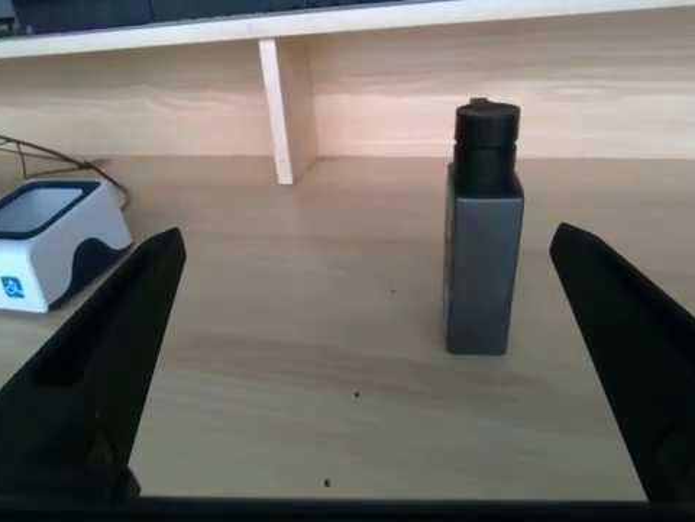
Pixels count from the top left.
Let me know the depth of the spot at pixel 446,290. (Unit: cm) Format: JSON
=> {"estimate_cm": 27.2}
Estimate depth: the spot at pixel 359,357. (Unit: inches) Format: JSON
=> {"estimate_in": 11.6}
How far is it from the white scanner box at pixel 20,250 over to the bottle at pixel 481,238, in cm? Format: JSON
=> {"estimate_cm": 31.7}
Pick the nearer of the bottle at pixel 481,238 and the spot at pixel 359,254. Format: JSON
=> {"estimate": "bottle at pixel 481,238"}
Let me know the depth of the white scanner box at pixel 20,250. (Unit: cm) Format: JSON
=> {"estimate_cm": 33.3}
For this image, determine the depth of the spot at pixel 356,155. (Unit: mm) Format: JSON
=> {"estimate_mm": 612}
